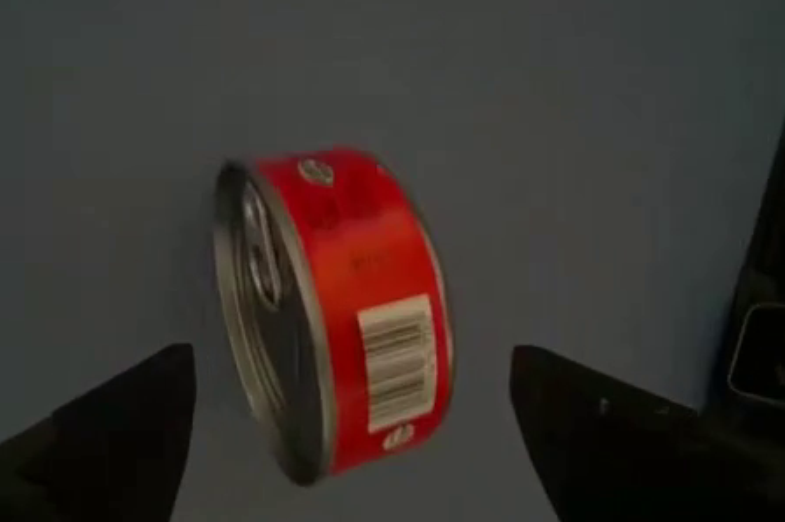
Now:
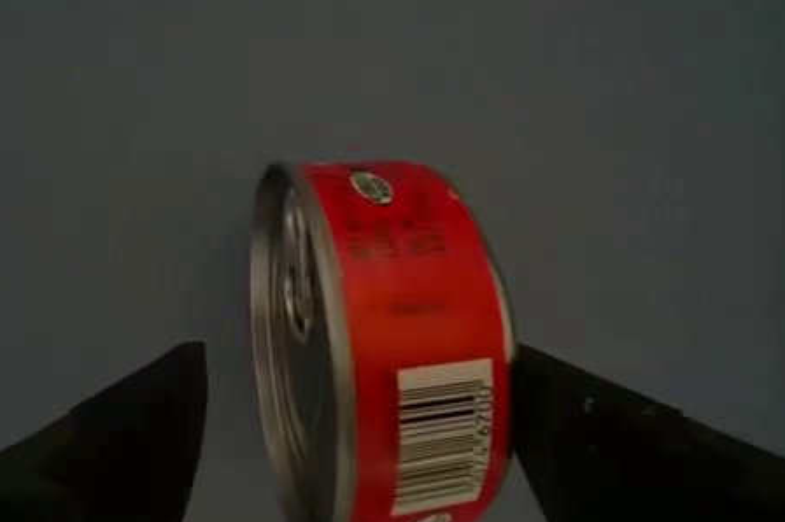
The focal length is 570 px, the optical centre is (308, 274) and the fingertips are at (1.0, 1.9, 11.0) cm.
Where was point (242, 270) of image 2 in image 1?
[206, 263]
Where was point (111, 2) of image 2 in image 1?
[113, 4]
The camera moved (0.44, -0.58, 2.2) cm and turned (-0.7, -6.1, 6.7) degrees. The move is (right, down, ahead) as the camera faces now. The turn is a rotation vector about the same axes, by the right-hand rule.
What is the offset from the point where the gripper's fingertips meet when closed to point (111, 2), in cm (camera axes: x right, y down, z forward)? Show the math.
Match in image 1: (113, 4)
Lens distortion: small
With the camera's turn undone = (113, 4) rotated by (0.7, 6.1, -6.7) degrees = (148, 25)
Parallax in x = 148 - 111 = 37 px
Pixels from centre = 148 - 308 = -160 px
Depth = (focal length * move right - pixels from centre * move ahead) / parallax = (570 * 0.44 - (-160) * 2.2) / 37 = (250.8 - (-352)) / 37 = 602.8 / 37 = 16.3 cm
Right of the camera = (x - centre x) * depth / focal length = (111 - 308) * 16.3 / 570 = -5.6 cm
Down from the camera = (y - centre y) * depth / focal length = (2 - 274) * 16.3 / 570 = -7.8 cm
Offset = (right, down, depth) - fingertips = (-5.6, -7.8, 16.3) - (1.0, 1.9, 11.0) = (-6.6, -9.7, 5.3) cm
Would closing now pinch that exact spot? no
